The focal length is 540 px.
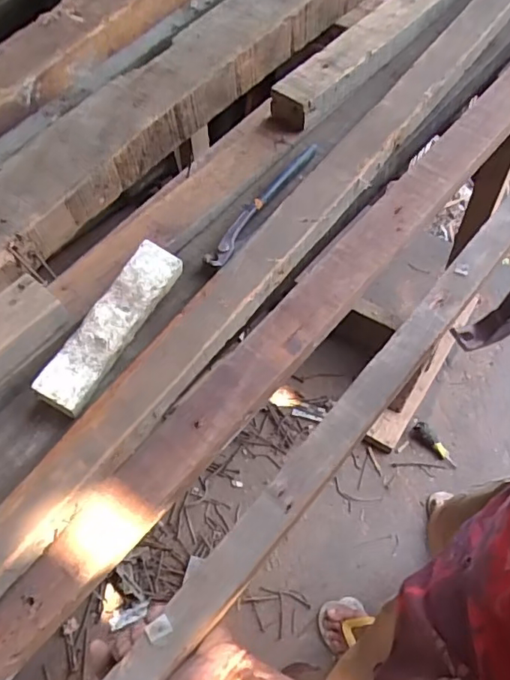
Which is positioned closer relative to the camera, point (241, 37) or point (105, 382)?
point (105, 382)

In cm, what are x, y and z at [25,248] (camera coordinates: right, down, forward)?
(-27.0, -10.7, 64.2)

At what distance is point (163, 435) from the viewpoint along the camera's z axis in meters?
0.538

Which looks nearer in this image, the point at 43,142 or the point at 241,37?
the point at 43,142

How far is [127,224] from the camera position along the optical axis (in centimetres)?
64.1

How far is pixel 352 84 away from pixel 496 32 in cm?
22.7

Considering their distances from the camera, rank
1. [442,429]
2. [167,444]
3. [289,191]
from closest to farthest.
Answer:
[167,444] → [289,191] → [442,429]

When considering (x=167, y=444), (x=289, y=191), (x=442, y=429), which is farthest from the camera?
(x=442, y=429)

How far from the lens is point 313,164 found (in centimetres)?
67.5

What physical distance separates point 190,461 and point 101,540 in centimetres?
10.9

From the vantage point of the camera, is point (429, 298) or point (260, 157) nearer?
point (429, 298)

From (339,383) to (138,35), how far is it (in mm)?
929

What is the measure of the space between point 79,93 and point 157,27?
151 mm

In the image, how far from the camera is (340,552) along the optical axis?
4.061ft

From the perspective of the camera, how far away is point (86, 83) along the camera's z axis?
0.764 m

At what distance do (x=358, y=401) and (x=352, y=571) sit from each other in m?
0.853

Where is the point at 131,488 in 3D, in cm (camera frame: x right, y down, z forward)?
(-11.9, 14.3, 51.7)

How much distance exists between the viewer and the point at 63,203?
64.7 cm

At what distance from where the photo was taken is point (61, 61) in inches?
30.24

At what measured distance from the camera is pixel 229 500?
1292 millimetres

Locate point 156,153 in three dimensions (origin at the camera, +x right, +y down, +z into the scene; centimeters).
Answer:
(-12.9, -24.4, 71.9)

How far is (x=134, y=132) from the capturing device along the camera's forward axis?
2.209 feet

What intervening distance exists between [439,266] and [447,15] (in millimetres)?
943
